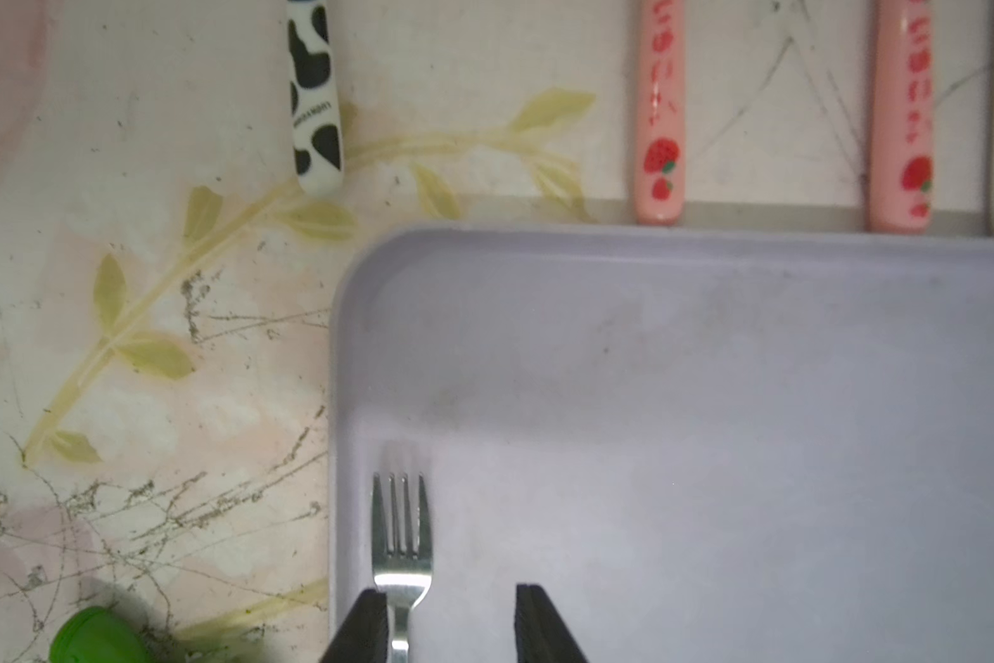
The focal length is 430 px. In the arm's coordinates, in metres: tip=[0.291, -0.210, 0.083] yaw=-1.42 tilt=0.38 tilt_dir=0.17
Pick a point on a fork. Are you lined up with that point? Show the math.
Fork: at (402, 549)
Going straight down, the gripper lands at: (455, 494)
Error right in the picture ≈ -0.020 m
Error up in the picture ≈ -0.020 m
Picture right, in the arm's axes = (cos(yaw), sin(yaw)) = (cos(-1.42), sin(-1.42)) = (0.150, -0.989)
Picture up, in the arm's axes = (-sin(yaw), cos(yaw)) = (0.989, 0.150)
Move = error right * picture right + error up * picture up = -0.020 * (0.150, -0.989) + (-0.020) * (0.989, 0.150) = (-0.023, 0.017) m
Target = tip + move = (0.291, -0.210) + (-0.023, 0.017) = (0.268, -0.193) m
Length of the move = sqrt((-0.023)^2 + 0.017^2) = 0.029 m
Lined up (within 0.02 m)? 0.029 >= 0.02, so no
